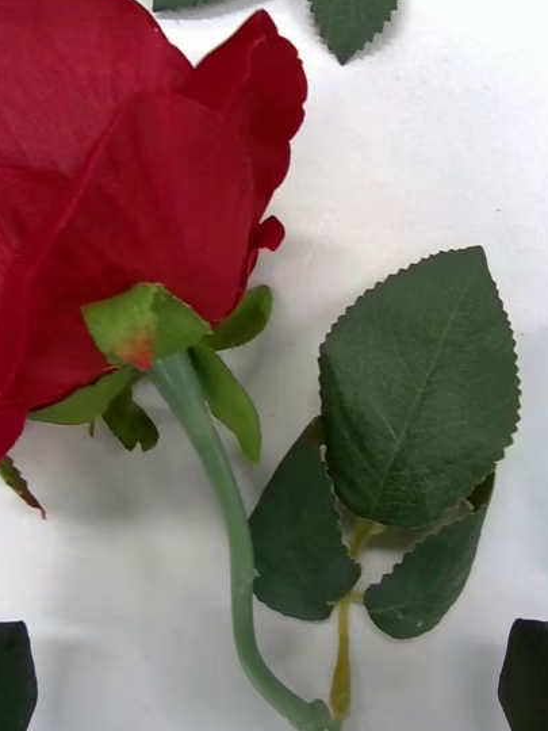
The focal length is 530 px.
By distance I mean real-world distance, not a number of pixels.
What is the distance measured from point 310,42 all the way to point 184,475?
129mm

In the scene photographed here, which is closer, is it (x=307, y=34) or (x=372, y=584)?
(x=372, y=584)

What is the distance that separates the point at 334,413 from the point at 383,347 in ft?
0.062

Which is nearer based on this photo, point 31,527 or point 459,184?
point 31,527

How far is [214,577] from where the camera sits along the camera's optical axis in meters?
0.128

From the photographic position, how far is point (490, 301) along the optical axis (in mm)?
127

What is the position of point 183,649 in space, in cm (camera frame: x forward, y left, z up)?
(12.4, 2.2, -6.8)

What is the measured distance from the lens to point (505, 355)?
12.3 cm

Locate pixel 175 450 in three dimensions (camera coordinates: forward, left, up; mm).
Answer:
(132, 25, -21)

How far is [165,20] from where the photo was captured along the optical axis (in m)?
0.152

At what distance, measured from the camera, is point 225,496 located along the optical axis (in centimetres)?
12.5

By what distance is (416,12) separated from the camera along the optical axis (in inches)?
6.39

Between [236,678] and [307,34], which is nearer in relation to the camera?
[236,678]

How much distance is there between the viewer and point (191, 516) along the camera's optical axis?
0.426 feet

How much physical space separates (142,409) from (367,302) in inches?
2.41

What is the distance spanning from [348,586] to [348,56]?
0.480 feet

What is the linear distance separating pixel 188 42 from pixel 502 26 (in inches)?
3.83

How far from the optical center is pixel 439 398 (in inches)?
4.70

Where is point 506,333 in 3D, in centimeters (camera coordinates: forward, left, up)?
(12.5, -5.5, 0.7)

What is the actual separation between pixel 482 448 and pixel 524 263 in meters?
0.064

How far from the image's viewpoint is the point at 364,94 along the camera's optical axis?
0.155 meters
